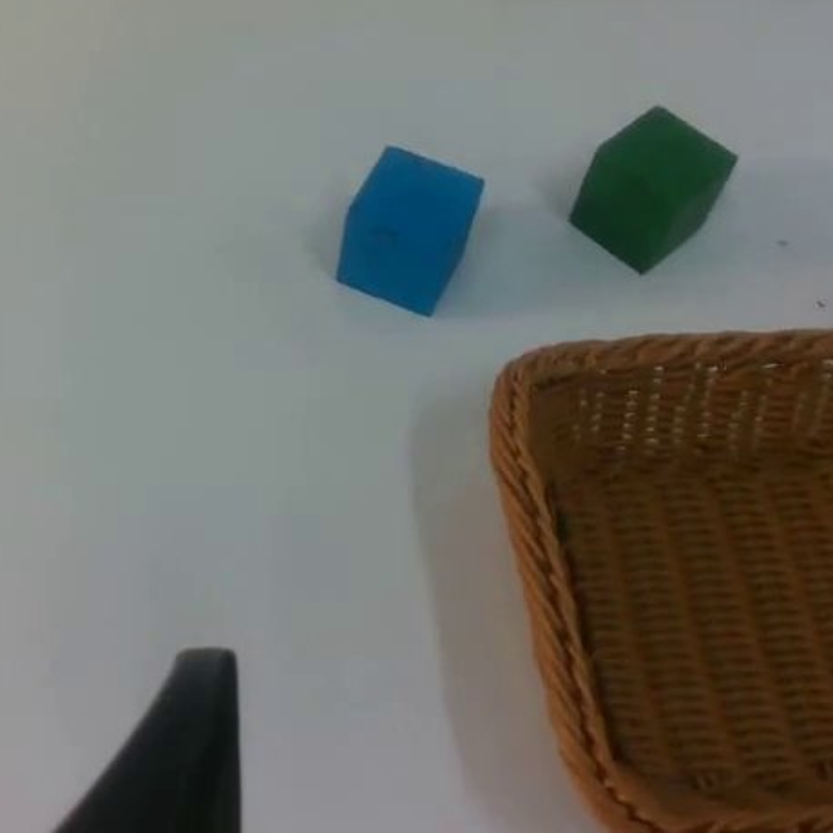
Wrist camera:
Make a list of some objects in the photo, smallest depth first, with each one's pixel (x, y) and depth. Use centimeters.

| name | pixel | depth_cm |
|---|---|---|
| blue cube | [408, 225] | 49.4 |
| green cube | [652, 183] | 51.4 |

